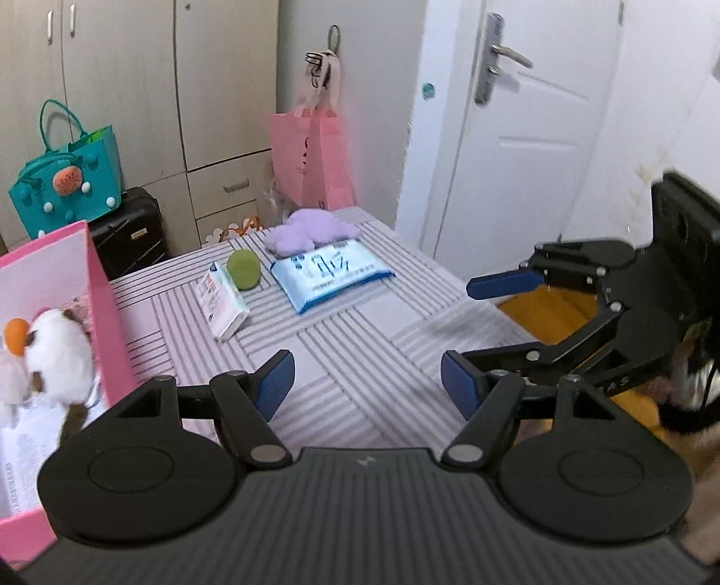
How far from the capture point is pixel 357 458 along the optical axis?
0.182ft

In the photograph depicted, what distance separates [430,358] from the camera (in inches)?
12.44

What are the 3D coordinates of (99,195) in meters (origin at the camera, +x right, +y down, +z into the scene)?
(-0.664, -0.207, 0.631)

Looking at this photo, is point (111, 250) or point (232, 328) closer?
point (232, 328)

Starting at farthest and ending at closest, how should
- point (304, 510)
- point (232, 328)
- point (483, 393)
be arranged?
point (232, 328), point (483, 393), point (304, 510)

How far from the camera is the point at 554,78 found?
2.345 ft

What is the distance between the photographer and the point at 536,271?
0.726 ft

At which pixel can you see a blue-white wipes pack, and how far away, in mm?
(329, 275), 373 mm

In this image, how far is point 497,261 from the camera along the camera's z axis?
1109mm

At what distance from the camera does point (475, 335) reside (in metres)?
0.345

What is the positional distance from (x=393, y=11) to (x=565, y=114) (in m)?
0.653

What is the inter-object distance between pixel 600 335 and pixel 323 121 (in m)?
0.730

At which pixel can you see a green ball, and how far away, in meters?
(243, 270), 0.351 meters

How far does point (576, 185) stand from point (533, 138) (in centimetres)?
47.4

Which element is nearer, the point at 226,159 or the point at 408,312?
the point at 408,312

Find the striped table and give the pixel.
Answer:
[387, 315]

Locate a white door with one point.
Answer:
[518,135]

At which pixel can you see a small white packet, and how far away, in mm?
(223,302), 301 mm

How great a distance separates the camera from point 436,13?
1.532 feet

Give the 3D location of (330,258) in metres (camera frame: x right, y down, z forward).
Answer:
(-0.039, -0.022, 0.397)

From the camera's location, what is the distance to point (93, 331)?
0.533ft

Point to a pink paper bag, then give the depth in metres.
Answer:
(315, 153), 0.779 metres

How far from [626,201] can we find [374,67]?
1113 millimetres
